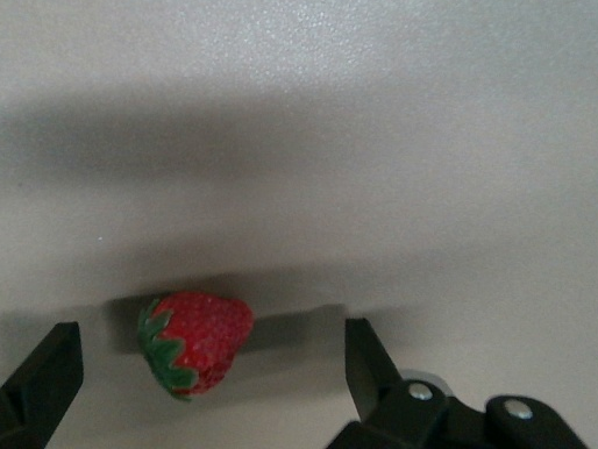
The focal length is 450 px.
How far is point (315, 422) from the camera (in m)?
0.163
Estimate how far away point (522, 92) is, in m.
0.139
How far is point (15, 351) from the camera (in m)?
0.157
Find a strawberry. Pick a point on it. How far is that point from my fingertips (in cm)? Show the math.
Where the fingertips would meet: at (215, 335), depth: about 16.4 cm
Strawberry: at (194, 341), depth: about 13.2 cm
Ahead = object depth - fingertip depth = 13.2 - 16.4 = -3.2 cm
Right of the fingertips: about -0.4 cm
Down from the fingertips: about -1.0 cm
Straight-line distance = sqrt(ahead^2 + right^2 + down^2) = sqrt((-3.2)^2 + (-0.4)^2 + (-1.0)^2) = 3.4 cm
